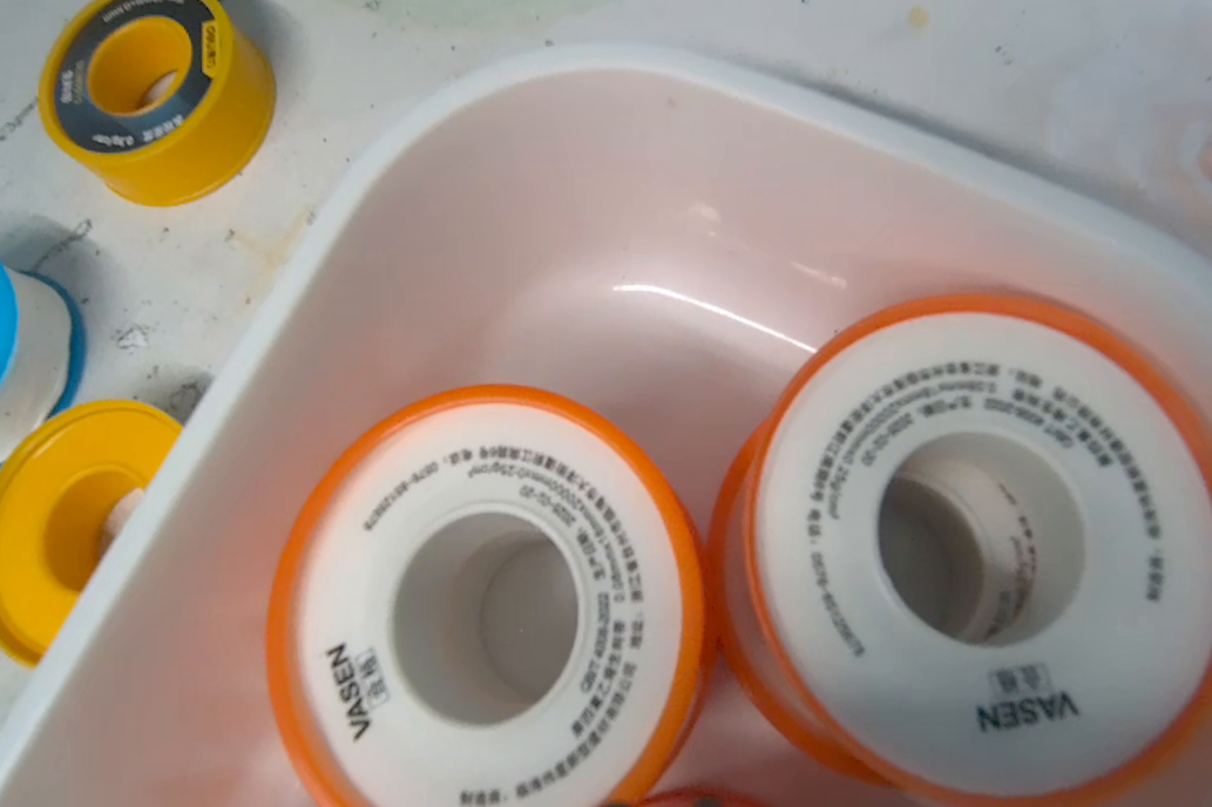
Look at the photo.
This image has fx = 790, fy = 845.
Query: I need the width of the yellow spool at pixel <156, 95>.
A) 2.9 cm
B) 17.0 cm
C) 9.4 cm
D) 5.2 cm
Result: D
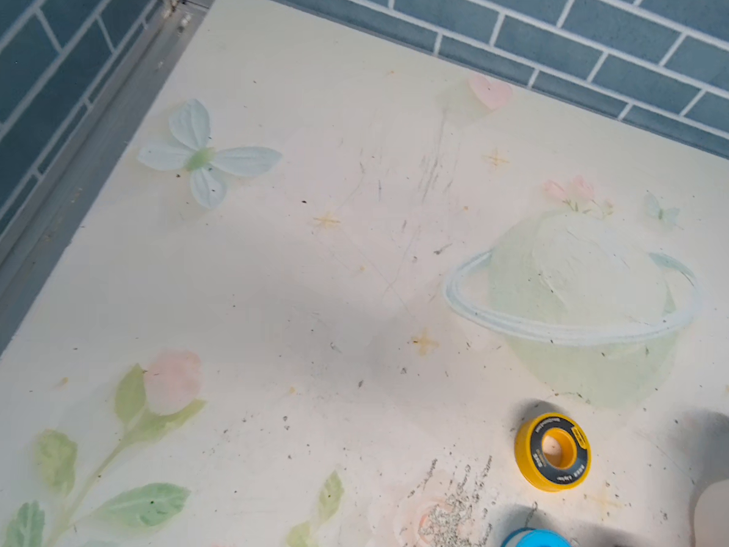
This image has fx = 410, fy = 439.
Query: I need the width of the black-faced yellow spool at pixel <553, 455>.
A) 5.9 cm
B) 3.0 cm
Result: A
